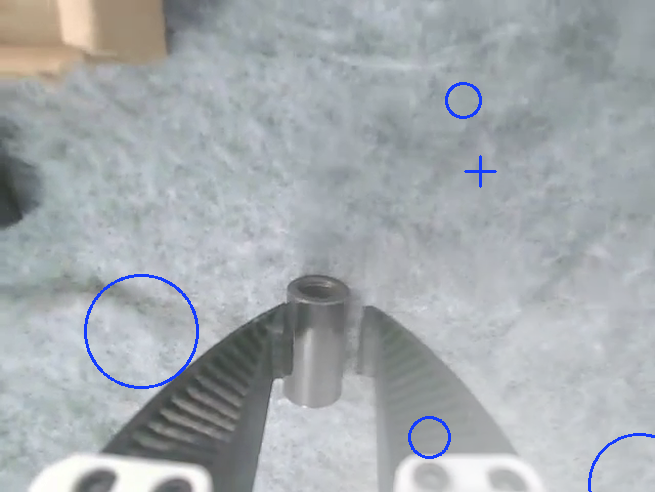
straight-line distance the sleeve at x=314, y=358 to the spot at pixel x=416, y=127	0.07 meters
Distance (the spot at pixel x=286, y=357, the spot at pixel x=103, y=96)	0.08 meters
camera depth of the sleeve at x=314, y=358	0.12 meters
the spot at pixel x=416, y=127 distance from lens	0.12 meters
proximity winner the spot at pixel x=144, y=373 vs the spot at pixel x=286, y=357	the spot at pixel x=286, y=357
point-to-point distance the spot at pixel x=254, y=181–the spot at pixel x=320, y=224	0.02 meters
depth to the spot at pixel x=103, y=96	0.12 meters
